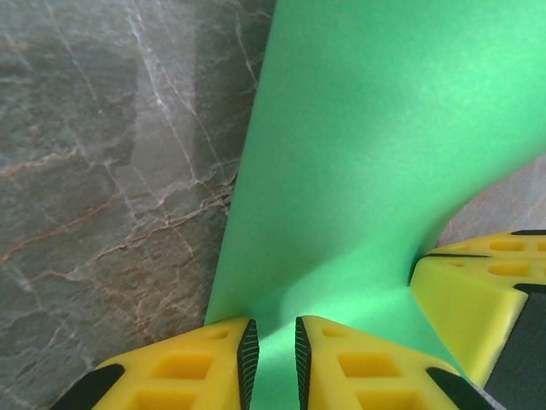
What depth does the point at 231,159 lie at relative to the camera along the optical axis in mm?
78

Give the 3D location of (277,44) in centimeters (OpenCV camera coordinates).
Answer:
(0.2, -3.6, 7.5)

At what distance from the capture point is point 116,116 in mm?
64

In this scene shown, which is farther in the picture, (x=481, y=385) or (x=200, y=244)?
(x=481, y=385)

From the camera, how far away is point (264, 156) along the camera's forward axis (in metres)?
0.080

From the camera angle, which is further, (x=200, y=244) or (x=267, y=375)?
(x=267, y=375)

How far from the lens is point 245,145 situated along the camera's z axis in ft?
0.258

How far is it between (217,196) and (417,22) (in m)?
0.065

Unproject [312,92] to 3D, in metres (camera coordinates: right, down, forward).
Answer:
(0.010, -0.027, 0.079)

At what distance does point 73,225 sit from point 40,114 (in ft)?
0.068

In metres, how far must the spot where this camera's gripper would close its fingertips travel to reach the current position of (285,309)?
0.007

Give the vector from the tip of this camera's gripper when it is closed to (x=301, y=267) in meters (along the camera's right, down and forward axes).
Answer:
(0.008, -0.017, 0.002)

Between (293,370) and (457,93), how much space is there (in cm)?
9.7

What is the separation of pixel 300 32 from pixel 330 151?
2.9 centimetres

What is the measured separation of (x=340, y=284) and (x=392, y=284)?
0.091ft

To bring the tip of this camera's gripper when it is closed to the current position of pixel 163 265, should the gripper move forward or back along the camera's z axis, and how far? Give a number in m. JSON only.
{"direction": "back", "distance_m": 0.018}

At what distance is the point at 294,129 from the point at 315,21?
2.4 centimetres

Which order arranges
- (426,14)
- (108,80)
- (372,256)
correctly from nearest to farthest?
(108,80)
(426,14)
(372,256)

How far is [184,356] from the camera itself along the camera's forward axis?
0.070 m

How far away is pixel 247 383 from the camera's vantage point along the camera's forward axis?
0.270 feet

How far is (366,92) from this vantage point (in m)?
0.085

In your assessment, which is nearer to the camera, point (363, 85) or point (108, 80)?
point (108, 80)

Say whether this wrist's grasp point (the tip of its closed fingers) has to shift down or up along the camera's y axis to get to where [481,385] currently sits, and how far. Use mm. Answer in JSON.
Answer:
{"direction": "down", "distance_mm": 20}

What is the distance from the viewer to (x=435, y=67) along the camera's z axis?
9.0 centimetres

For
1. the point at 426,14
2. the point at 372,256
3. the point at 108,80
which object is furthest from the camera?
the point at 372,256

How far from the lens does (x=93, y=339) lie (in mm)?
71

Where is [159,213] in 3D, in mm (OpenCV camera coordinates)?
(-24, 2, 72)
